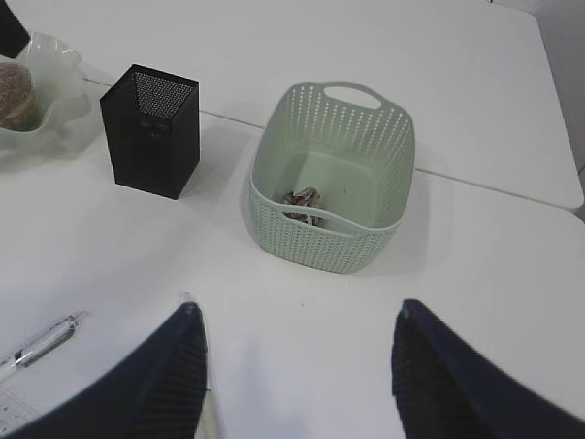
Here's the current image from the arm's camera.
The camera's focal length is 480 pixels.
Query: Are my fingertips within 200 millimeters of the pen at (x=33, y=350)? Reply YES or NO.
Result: NO
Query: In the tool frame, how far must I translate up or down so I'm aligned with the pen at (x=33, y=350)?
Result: 185 millimeters down
